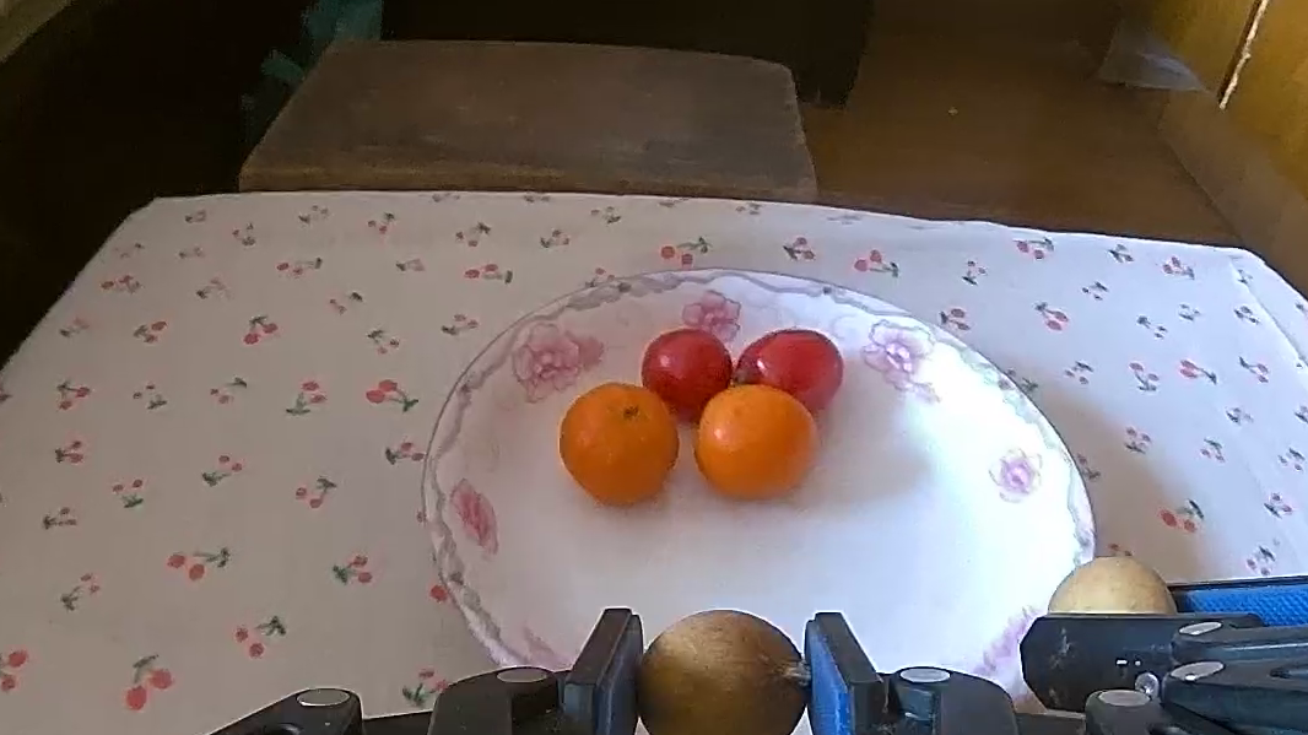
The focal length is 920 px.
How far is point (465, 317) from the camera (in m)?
0.33
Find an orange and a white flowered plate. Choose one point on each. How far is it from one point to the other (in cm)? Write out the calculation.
Orange: pixel (620, 432), depth ≈ 25.3 cm
White flowered plate: pixel (940, 515), depth ≈ 27.7 cm
Gap across the image ≈ 9.9 cm
Depth gap = 27.7 − 25.3 = 2.4 cm
Total distance = √(gap across the image² + depth gap²) = √(9.9² + 2.4²) = 10.2 cm
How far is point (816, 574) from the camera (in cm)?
25.8
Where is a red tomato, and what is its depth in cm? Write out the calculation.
Pixel: (790, 361)
Edge pixels: (749, 346), (841, 383)
Apparent size = √((841 − 749)² + (383 − 346)²) = 99 px
Actual size ≈ 3.2 cm
Depth = focal length × actual size / apparent size = 920 × 3.2 / 99 = 29.7 cm
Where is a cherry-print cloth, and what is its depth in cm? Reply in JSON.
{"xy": [169, 527], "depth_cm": 23.7}
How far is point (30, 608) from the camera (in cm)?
20.4
